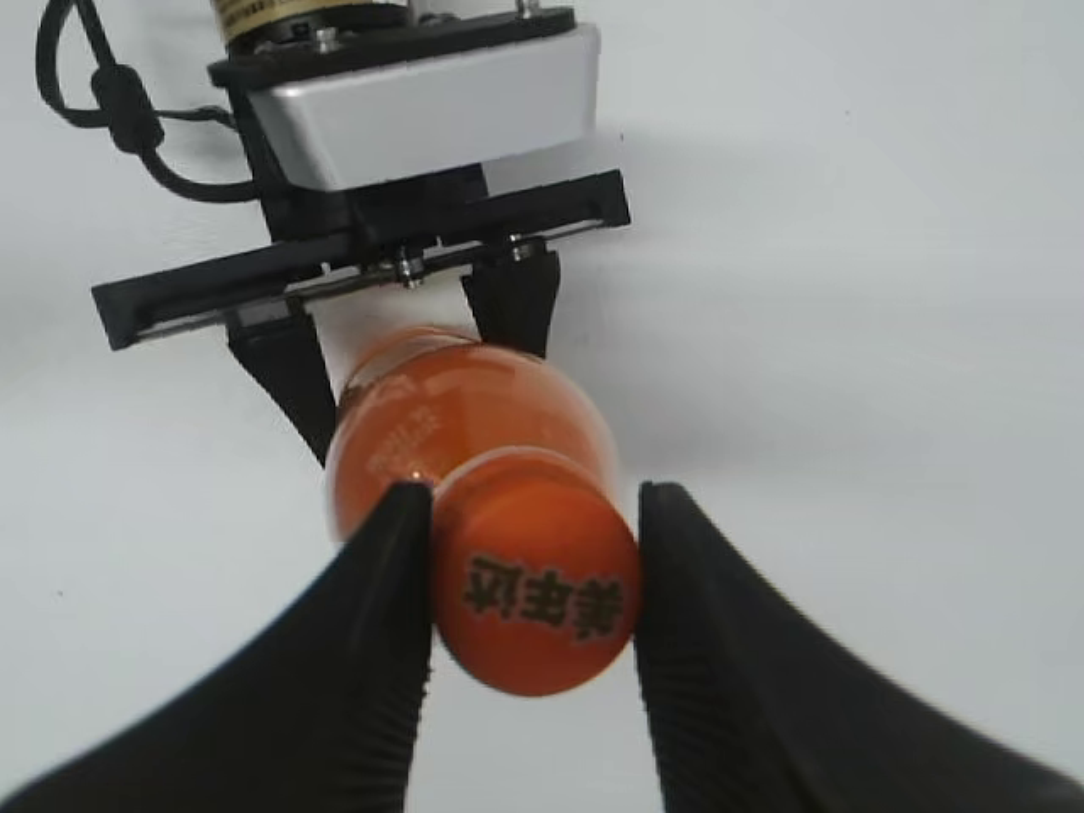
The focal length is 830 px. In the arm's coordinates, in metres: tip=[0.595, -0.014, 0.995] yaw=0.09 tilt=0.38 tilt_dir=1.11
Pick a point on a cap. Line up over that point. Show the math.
Cap: at (534, 590)
Where the gripper would land: (538, 549)
Gap right in the image ≈ -0.004 m
Gap up in the image ≈ -0.001 m
Image right, in the arm's axes = (cos(yaw), sin(yaw)) = (cos(0.09), sin(0.09)) = (0.996, 0.090)
Image up, in the arm's axes = (-sin(yaw), cos(yaw)) = (-0.090, 0.996)
Move = gap right × image right + gap up × image up = -0.004 × (0.996, 0.090) + (-0.001) × (-0.090, 0.996) = (-0.004, -0.001) m
Target = tip + move = (0.595, -0.014) + (-0.004, -0.001) = (0.591, -0.015) m
Distance to move = √((-0.004)² + (-0.001)²) = 0.004 m
Lined up to begin with (within 0.02 m)? 0.004 < 0.02, so yes
